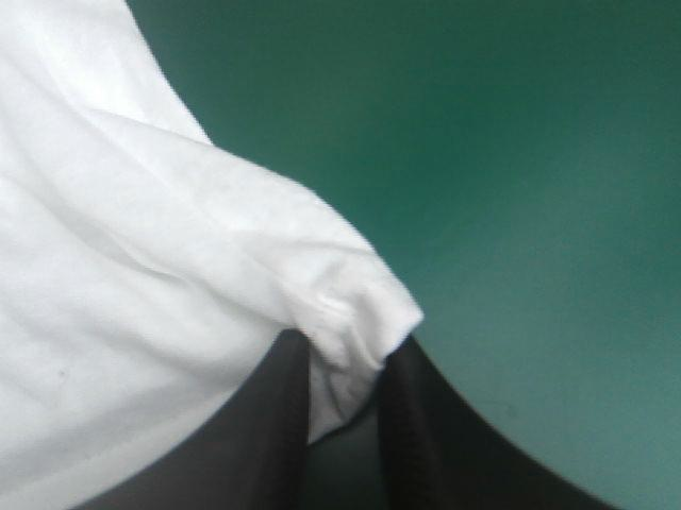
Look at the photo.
The nearer to the camera, of the surface at (291, 39) and the surface at (75, 319), is the surface at (75, 319).
The direct distance between the surface at (167, 74) and the T-shirt seen at (128, 277) works out to 7.0 cm.
The distance of the surface at (149, 99) from the surface at (443, 362) is about 11.4 cm.
From the lens, the T-shirt seen at (128, 277) is about 13.2 cm away.
